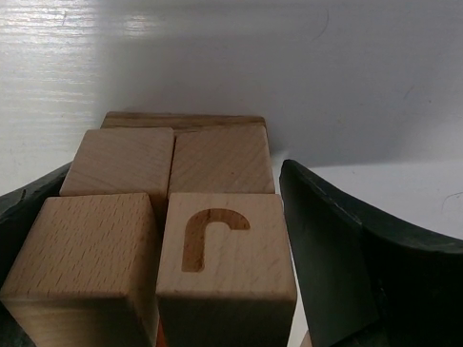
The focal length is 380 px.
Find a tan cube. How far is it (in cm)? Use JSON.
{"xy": [226, 280], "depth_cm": 7.8}
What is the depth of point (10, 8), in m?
0.119
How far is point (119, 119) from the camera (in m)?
0.141
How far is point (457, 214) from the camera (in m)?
0.167
